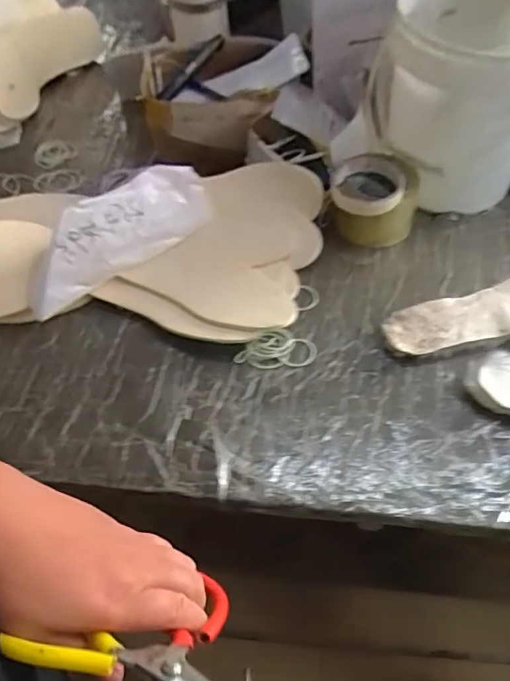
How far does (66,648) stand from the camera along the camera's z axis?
236 mm

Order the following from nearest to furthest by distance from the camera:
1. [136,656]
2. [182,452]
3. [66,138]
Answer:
[136,656]
[182,452]
[66,138]

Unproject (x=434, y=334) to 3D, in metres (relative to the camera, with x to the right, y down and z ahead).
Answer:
(0.210, -0.001, 0.586)

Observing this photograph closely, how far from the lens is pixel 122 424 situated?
0.557 metres

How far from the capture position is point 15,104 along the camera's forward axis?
0.899m

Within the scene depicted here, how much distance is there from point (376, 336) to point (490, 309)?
139mm

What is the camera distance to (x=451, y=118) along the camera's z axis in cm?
63.3

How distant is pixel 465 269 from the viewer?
681 millimetres

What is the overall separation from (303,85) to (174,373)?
460mm

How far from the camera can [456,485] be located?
472 mm

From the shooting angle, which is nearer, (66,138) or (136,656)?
(136,656)

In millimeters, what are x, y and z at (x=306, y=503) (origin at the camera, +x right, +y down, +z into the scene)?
(52, 165, 478)

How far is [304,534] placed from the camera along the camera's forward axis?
1011 mm

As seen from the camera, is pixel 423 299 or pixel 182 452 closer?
pixel 182 452

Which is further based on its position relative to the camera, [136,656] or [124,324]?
[124,324]

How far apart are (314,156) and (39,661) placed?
0.662m

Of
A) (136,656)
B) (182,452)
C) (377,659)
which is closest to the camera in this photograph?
(136,656)

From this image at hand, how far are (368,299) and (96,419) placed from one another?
0.358m

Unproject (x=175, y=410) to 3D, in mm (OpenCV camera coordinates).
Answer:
(-84, 83, 562)

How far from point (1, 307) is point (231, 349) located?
0.268 metres

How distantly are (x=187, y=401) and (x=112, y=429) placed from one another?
0.084 m

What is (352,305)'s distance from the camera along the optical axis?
65.2 cm

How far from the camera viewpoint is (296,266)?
27.22 inches
